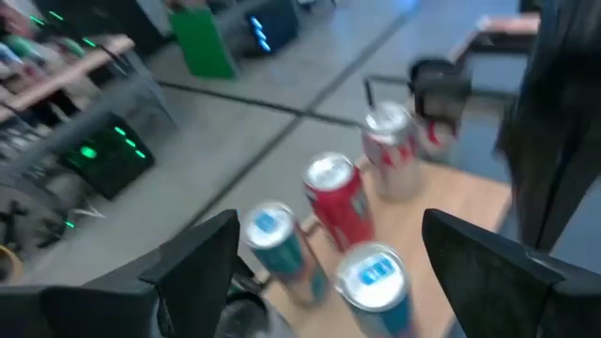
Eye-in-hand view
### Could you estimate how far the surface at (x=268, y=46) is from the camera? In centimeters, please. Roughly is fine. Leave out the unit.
341

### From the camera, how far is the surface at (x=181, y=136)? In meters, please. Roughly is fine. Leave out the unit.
2.94

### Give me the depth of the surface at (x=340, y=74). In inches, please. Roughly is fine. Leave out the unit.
105

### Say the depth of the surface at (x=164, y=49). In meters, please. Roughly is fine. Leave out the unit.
4.48

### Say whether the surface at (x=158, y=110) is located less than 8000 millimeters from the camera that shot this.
yes

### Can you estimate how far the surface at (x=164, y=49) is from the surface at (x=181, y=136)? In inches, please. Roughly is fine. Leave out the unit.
91

